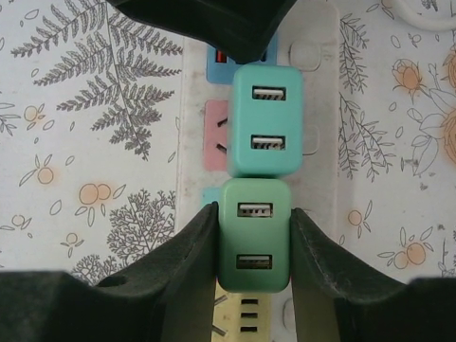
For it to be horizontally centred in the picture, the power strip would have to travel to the left.
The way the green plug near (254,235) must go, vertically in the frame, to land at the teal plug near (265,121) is up.
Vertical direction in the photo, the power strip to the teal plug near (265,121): up.
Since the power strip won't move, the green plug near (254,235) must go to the right in the image to meet it.
